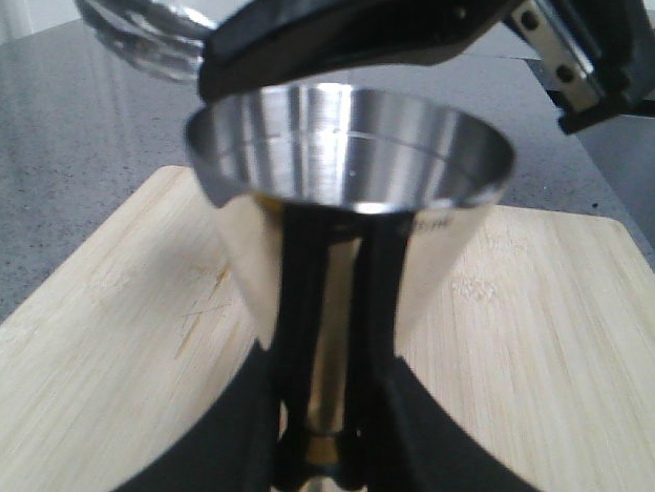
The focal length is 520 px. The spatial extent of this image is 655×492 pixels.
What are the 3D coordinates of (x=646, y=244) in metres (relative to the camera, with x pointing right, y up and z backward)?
(0.194, 0.001, -0.319)

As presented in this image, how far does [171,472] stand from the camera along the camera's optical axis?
0.064 metres

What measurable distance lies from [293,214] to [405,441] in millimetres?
36

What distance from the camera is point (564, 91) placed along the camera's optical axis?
125mm

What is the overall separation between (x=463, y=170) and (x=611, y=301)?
6.60 inches

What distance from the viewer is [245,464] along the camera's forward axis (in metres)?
0.067

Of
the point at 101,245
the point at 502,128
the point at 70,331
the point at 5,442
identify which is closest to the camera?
the point at 5,442

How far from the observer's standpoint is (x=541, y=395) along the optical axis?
19.1 centimetres

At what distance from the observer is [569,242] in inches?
11.00

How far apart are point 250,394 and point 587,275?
221 millimetres

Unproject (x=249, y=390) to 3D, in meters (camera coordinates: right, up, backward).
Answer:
(-0.013, -0.023, -0.084)

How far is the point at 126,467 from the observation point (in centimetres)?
16.0

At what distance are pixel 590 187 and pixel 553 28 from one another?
29.7 cm

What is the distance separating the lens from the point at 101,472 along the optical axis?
15.8 centimetres

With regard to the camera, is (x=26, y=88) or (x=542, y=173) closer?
(x=542, y=173)

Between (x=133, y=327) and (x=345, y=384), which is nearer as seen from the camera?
(x=345, y=384)

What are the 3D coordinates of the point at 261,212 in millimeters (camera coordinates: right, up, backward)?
(-9, 4, -67)

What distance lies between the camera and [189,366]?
0.193m

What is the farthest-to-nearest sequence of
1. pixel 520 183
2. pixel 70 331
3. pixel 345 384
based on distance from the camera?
pixel 520 183
pixel 70 331
pixel 345 384

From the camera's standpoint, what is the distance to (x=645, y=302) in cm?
24.0

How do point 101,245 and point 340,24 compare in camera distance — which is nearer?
point 340,24

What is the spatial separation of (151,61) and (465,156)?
67 mm
